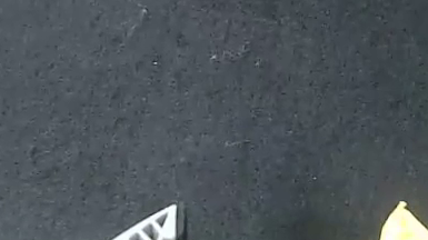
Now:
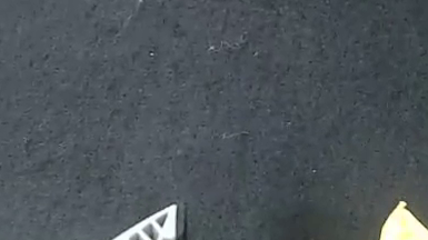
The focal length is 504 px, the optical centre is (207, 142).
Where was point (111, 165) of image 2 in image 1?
[115, 172]
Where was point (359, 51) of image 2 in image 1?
[359, 61]
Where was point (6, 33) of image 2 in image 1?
[12, 43]
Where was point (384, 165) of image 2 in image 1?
[383, 172]
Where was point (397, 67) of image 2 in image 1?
[396, 76]
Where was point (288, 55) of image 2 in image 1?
[289, 64]
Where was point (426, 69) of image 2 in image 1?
[424, 78]
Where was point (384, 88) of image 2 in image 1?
[383, 97]
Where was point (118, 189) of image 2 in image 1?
[122, 196]
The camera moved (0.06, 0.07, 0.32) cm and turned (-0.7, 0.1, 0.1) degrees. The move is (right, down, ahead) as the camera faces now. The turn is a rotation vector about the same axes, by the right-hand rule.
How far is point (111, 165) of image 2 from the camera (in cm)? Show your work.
In image 1: (115, 172)
Lens distortion: small
With the camera's turn undone = (115, 172) rotated by (0.7, -0.1, -0.1) degrees = (114, 166)
Shift in x = 114 − 111 = 3 px, too small to triangulate
Depth by eye ≈ 18.4 cm
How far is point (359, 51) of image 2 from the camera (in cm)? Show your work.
In image 1: (359, 61)
Lens distortion: small
With the camera's turn undone = (359, 61) rotated by (0.7, -0.1, -0.1) degrees = (358, 54)
Shift in y = 54 − 51 = 3 px, too small to triangulate
Depth by eye ≈ 18.2 cm
